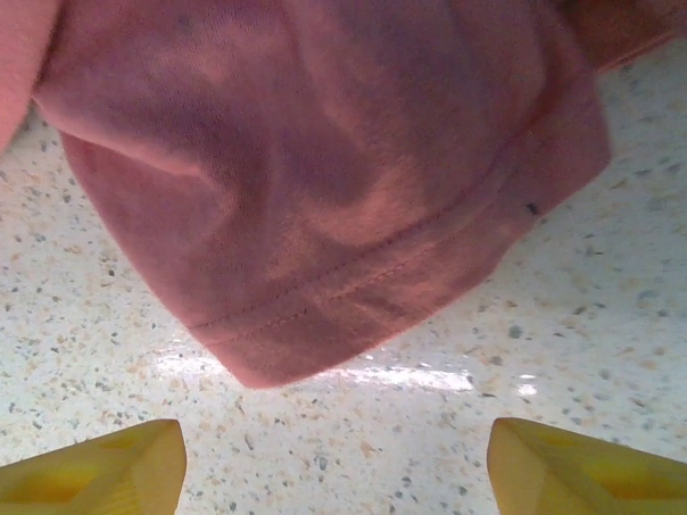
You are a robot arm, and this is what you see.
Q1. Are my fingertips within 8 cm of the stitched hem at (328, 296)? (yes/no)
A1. Yes

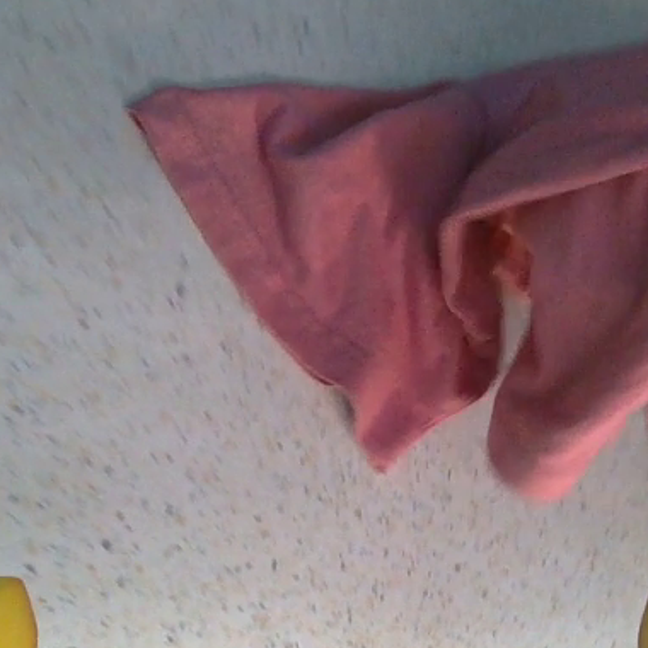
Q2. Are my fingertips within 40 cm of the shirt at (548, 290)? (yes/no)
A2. Yes

